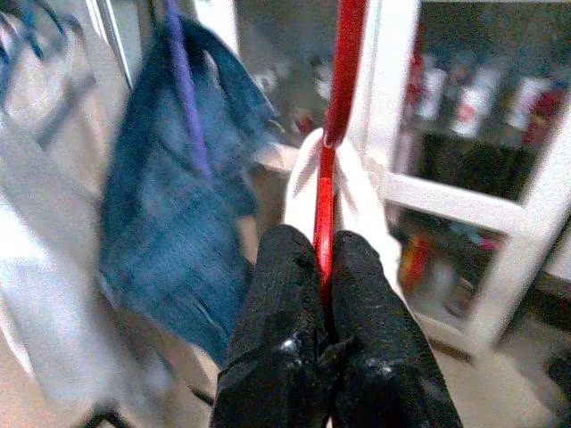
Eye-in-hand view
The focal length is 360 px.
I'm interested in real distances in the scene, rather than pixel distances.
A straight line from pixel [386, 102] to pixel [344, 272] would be 677 mm long.
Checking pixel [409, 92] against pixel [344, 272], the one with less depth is pixel [344, 272].
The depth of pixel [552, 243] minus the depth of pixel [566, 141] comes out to 88 mm.
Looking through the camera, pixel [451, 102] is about 676 mm away.
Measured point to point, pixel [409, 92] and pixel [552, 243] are 391 mm apart.
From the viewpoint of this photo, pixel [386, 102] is 690 mm away.
